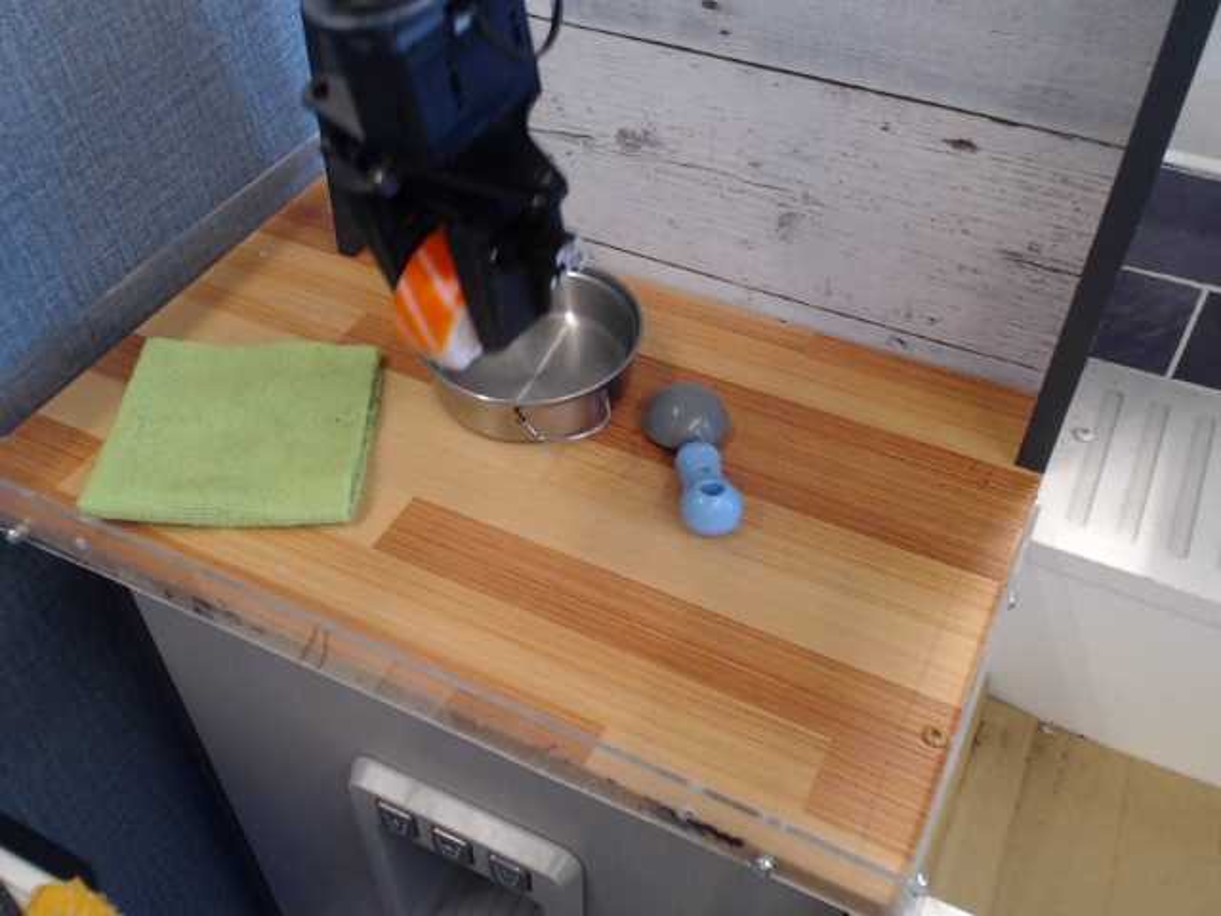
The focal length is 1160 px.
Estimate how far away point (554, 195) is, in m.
0.298
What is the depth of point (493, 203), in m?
0.315
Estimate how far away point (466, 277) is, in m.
0.332
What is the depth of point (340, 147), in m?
0.356
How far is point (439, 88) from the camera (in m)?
0.302
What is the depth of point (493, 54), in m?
0.312
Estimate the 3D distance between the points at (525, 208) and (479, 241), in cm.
1.7
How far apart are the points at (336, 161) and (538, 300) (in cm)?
7.3
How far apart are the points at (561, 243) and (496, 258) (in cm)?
2.1
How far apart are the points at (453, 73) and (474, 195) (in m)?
0.037
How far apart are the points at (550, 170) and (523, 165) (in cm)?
0.8
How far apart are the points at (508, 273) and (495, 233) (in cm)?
1.5
